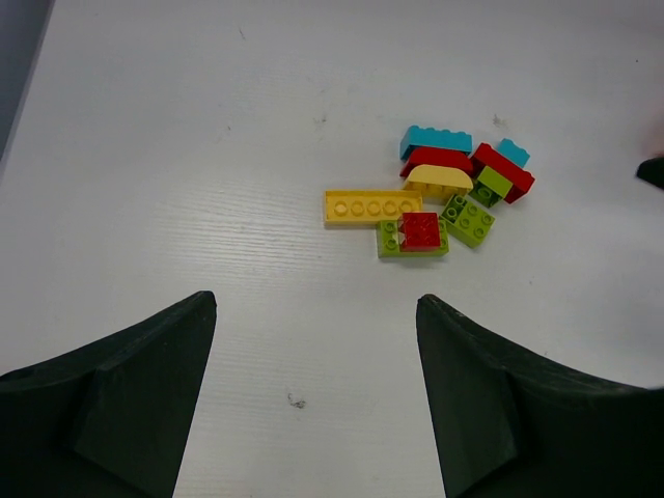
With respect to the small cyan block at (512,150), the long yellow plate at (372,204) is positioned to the left in the frame.
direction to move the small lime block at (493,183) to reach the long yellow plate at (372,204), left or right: left
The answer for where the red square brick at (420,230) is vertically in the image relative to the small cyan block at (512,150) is down.
